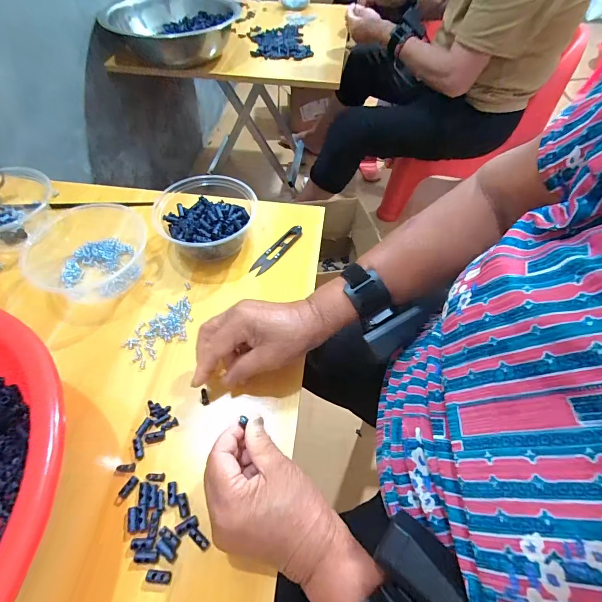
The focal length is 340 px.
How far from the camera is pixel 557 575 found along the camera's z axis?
156 mm

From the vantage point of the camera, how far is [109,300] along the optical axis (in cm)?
42.3

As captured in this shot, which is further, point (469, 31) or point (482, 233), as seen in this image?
point (469, 31)

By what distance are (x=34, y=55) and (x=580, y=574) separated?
1503 mm

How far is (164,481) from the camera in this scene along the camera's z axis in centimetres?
31.6

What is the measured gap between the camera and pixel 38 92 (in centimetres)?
106.2

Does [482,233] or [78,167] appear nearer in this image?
[482,233]

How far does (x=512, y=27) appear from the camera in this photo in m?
0.704

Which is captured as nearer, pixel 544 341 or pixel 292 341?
pixel 544 341

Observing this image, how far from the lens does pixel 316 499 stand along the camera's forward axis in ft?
0.879

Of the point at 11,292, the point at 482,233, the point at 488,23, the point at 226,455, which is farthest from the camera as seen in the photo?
the point at 488,23

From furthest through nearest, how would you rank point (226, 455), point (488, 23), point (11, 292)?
point (488, 23) → point (11, 292) → point (226, 455)

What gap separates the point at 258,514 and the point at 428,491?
0.410 ft

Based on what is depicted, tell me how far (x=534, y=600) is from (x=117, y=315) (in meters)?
0.433

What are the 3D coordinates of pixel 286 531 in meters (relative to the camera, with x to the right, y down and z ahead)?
(-0.011, 0.164, 0.249)

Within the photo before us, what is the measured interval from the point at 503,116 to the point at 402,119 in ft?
0.854

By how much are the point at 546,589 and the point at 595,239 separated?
0.551 feet

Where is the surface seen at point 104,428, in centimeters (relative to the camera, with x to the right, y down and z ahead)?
(-20.9, 13.5, 36.2)

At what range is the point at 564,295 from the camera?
182 mm

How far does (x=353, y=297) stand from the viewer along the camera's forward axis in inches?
13.25

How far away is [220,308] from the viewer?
0.434 meters

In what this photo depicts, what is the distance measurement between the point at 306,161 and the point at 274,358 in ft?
4.172

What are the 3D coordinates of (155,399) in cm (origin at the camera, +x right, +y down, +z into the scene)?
(-15.2, 10.2, 35.6)
